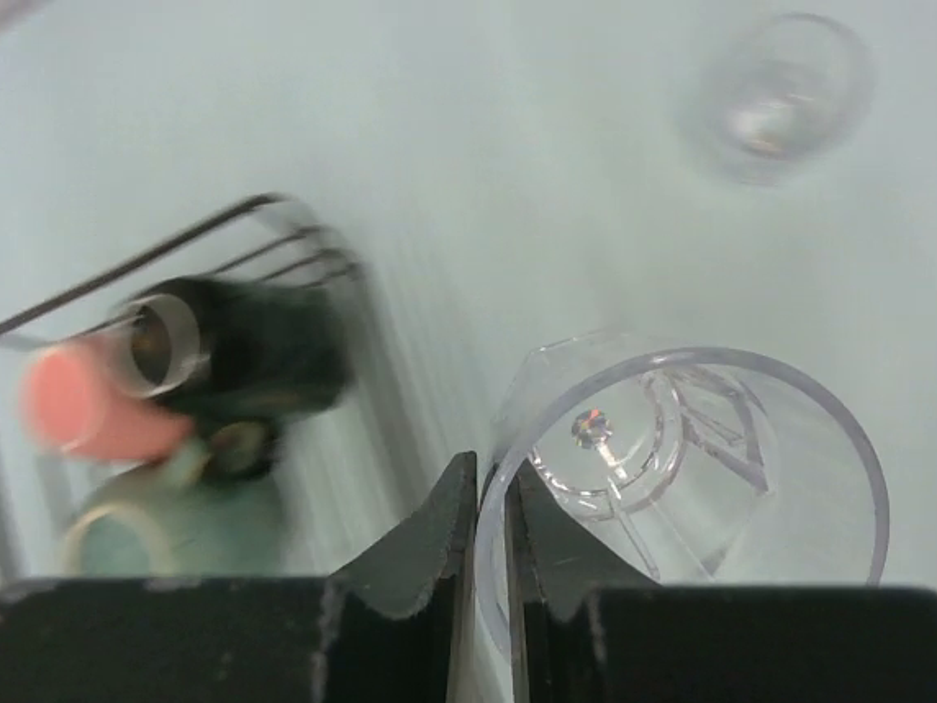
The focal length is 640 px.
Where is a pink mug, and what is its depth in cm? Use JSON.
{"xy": [76, 410], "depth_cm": 32.4}
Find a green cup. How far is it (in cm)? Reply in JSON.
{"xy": [156, 520], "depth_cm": 33.4}
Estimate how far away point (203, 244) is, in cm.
44.8
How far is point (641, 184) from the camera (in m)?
0.36
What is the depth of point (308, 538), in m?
0.42
